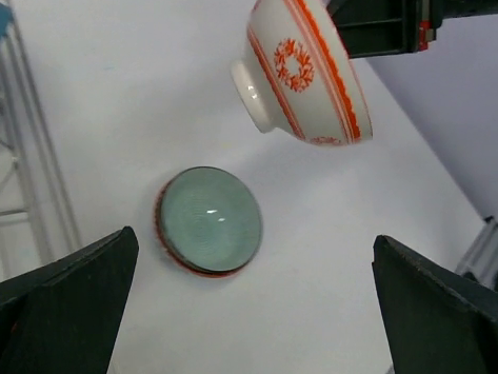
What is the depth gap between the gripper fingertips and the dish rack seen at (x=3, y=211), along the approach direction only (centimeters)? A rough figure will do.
About 15 centimeters, forward only.

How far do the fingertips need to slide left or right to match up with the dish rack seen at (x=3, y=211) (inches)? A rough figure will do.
Maybe 10 inches to the left.

